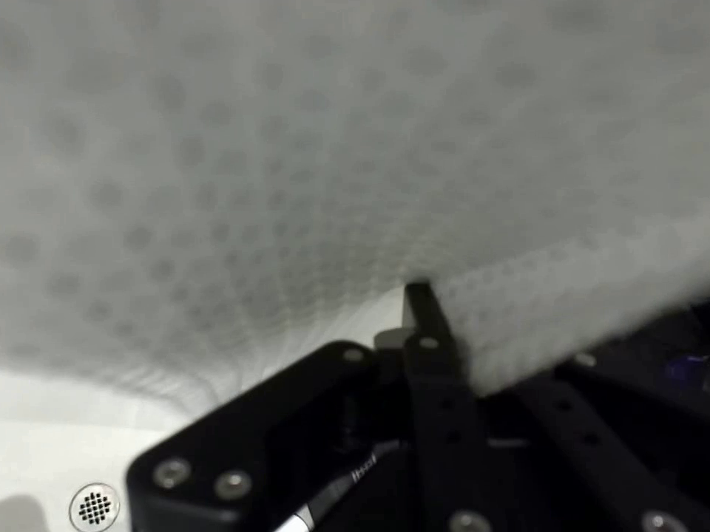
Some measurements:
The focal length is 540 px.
From the viewpoint of this photo, the spot at column 361, row 482 is 8.8cm away.
Looking through the camera, the spot at column 584, row 479 is about 7.9cm away.
The depth of the spot at column 406, row 305 minus the depth of the spot at column 448, row 390 comes out to 5.8cm.
With the spot at column 535, row 354 set to zero depth, the spot at column 18, row 478 sits at 127.1cm.
Straight-line distance, the spot at column 406, row 305 to the spot at column 361, row 482: 7.7cm.
The estimated depth of the spot at column 419, row 360 from the camera is 11.9cm.
